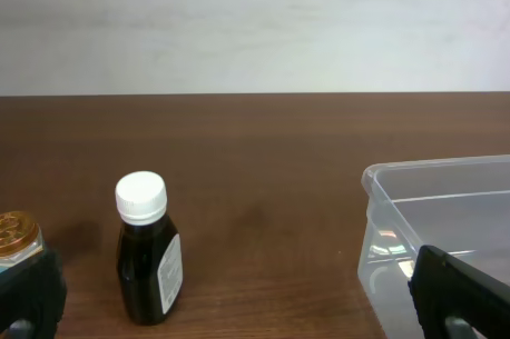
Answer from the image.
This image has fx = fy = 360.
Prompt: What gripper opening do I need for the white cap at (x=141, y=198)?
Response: 1.1 in

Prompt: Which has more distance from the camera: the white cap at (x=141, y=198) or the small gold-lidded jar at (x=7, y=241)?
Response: the small gold-lidded jar

